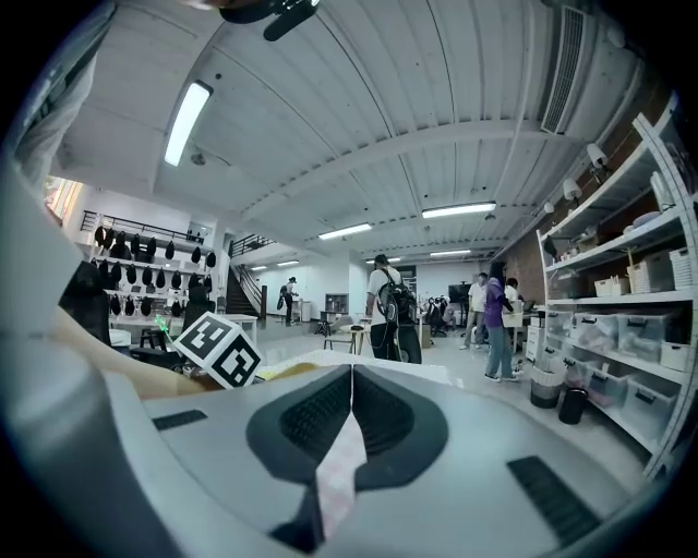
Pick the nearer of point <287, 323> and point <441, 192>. point <441, 192>
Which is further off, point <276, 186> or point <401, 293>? point <276, 186>
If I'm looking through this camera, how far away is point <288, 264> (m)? approximately 5.08 meters
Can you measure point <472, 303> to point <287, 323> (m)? approximately 5.09 meters
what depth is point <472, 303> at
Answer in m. approximately 3.17 meters
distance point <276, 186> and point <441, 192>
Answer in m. approximately 2.88 meters
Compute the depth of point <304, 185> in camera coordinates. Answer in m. approximately 2.22 meters
